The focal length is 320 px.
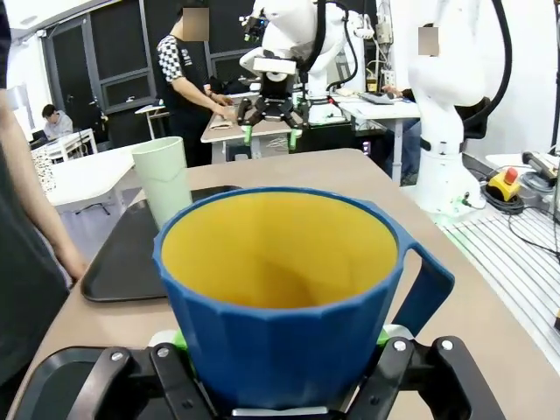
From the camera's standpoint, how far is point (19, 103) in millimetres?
3460

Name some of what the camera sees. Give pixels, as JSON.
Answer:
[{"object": "mug", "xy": [280, 290]}]

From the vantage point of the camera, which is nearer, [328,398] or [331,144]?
[328,398]

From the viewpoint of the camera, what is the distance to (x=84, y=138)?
362.8 centimetres

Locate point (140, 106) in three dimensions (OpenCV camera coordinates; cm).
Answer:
(-216.6, -169.7, 443.0)

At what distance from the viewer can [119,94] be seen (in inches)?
169.83

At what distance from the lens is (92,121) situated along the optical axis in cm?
438.2

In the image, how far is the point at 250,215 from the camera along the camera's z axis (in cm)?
12.7

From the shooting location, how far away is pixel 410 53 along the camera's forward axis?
3.84 m

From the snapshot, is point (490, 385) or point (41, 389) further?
point (41, 389)

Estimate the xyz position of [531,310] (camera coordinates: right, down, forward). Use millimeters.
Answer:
(451, 170, 418)

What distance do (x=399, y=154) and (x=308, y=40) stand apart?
1477 mm

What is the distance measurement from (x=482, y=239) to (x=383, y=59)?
4767mm

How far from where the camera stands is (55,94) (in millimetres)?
4047

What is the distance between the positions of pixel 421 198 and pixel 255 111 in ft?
1.54

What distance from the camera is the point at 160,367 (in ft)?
0.28

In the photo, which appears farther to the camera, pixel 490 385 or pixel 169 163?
pixel 169 163

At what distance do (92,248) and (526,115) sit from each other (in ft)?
12.50
